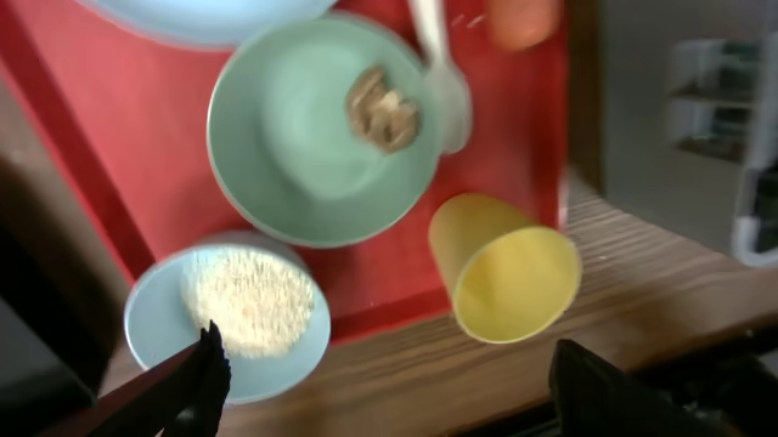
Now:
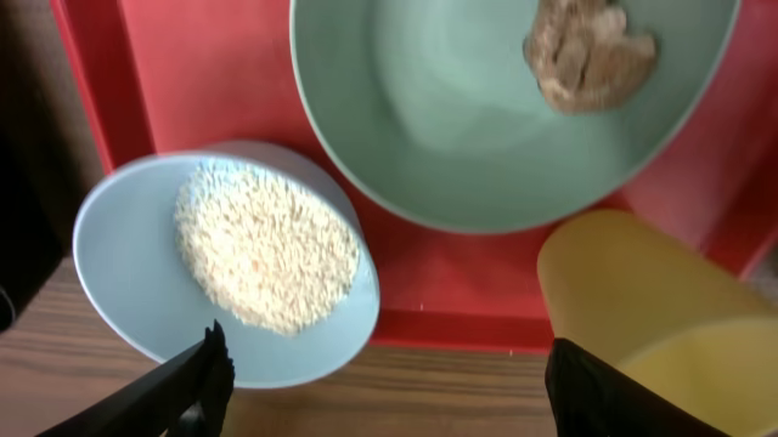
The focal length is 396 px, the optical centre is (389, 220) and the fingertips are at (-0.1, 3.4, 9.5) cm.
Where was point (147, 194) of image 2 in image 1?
[161, 289]
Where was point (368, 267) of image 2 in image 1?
[317, 289]
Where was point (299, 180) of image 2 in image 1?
[255, 247]
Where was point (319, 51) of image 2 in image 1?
[233, 171]
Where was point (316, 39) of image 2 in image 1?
[229, 165]
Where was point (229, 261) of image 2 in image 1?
[227, 317]
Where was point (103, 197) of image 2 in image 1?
[138, 297]
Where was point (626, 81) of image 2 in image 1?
[408, 128]
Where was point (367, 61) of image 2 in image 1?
[266, 163]
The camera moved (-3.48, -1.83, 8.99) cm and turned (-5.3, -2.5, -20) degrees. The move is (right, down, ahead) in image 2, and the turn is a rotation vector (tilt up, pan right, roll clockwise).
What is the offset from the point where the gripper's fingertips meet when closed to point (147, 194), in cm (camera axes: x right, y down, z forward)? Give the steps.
In image 1: (161, 289)
Lens distortion: small, but the shift is too small to rely on once the turn is undone
Depth ≈ 15.0 cm
Right of the camera = (x - centre x) · depth / focal length = (147 - 389) · 15.0 / 396 = -9.2 cm
Down from the camera = (y - centre y) · depth / focal length = (194 - 220) · 15.0 / 396 = -1.0 cm
Offset = (right, down, depth) - fingertips = (-9.2, -1.0, 15.0) - (-0.1, 3.4, 9.5) = (-9.1, -4.4, 5.5) cm
Between the fingers? no
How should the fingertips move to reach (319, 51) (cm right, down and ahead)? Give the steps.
In image 1: (233, 171)
Lens distortion: small
Corrected for the turn = (233, 171) rotated by (5.3, 2.5, 20) degrees = (282, 87)
Shift in x = 282 - 319 = -37 px
Pixels from centre = 282 - 389 = -107 px
Depth = (focal length · move right - pixels from centre · move ahead) / shift = (396 · (-3.48) - (-107) · 8.99) / (-37) = (-1378.08 - (-961.93)) / (-37) = -416.15 / (-37) = 11.2 cm
Right of the camera = (x - centre x) · depth / focal length = (319 - 389) · 11.2 / 396 = -2.0 cm
Down from the camera = (y - centre y) · depth / focal length = (51 - 220) · 11.2 / 396 = -4.8 cm
Offset = (right, down, depth) - fingertips = (-2.0, -4.8, 11.2) - (-0.1, 3.4, 9.5) = (-1.9, -8.2, 1.7) cm
Between the fingers? no
